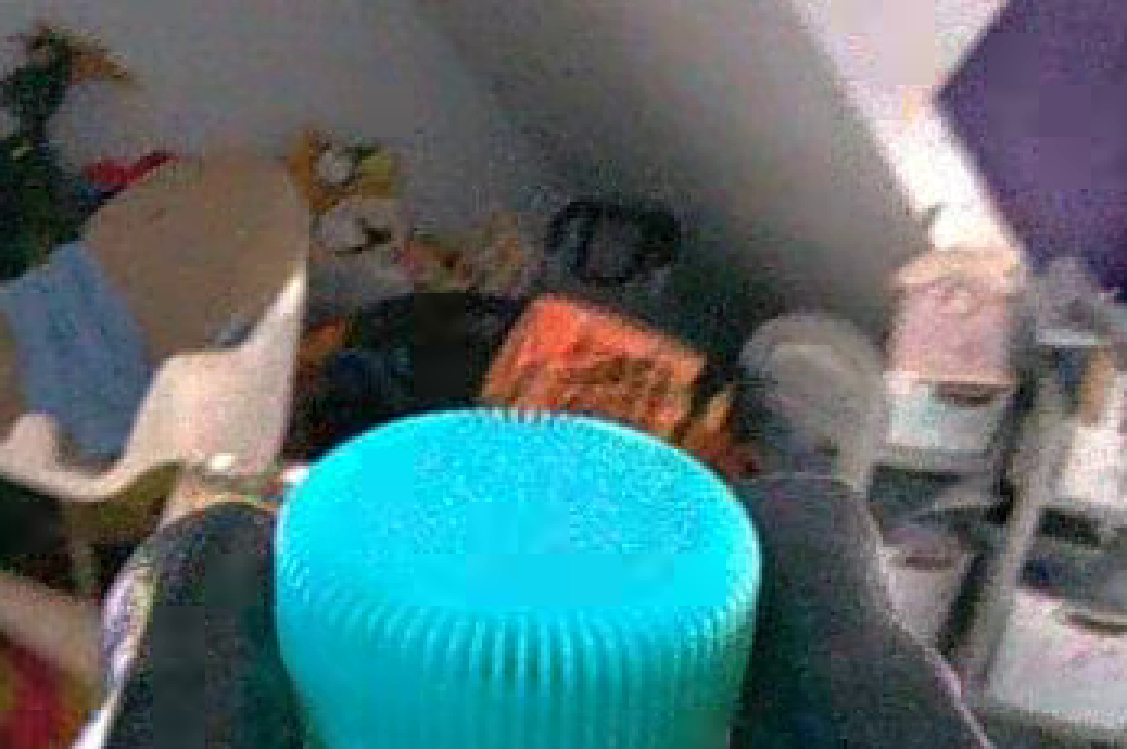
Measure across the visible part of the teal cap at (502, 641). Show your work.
Real size ~ 2.8 cm
Opposite edges: (278, 641), (750, 641)
Size in the image = 750 - 278 = 472 px
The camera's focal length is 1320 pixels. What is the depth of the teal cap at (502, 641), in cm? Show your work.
Depth = focal length * real size / size in the image = 1320 * 2.8 / 472 = 7.8 cm
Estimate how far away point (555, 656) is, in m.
0.07
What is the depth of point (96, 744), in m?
0.07
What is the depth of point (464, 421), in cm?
9.0
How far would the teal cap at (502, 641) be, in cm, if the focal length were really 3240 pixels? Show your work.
Depth = focal length * real size / size in the image = 3240 * 2.8 / 472 = 19.2 cm
